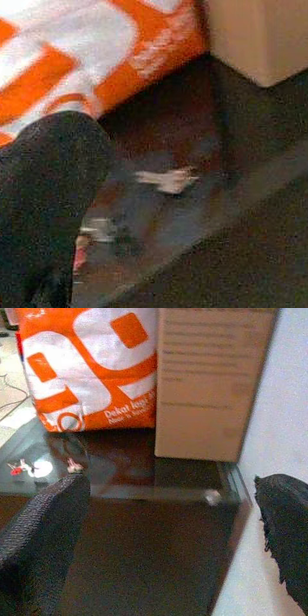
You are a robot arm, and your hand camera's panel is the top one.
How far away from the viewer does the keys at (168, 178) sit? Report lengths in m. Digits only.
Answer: 0.464
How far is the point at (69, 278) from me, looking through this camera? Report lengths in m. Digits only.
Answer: 0.087
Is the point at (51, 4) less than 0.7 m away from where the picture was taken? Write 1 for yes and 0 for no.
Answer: 1
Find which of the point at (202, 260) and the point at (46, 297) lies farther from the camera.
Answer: point at (202, 260)
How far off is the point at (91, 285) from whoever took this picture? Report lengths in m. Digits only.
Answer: 0.406
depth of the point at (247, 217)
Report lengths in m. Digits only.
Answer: 0.420
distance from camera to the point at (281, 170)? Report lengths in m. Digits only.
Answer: 0.441
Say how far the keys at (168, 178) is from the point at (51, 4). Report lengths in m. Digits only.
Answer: 0.201
